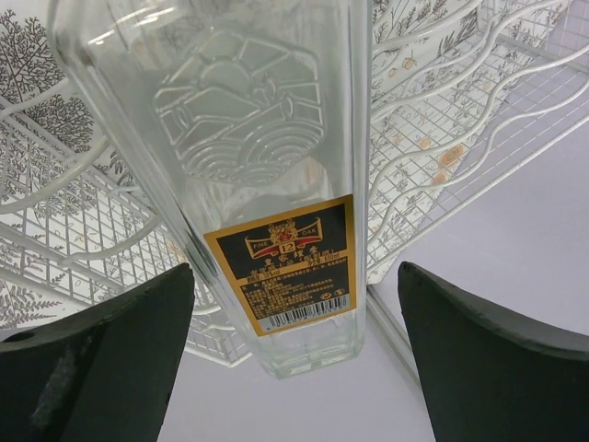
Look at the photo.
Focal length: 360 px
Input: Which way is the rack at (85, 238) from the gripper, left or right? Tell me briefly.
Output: My answer: left.
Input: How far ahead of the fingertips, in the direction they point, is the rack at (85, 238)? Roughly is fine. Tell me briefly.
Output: 0.12 m.
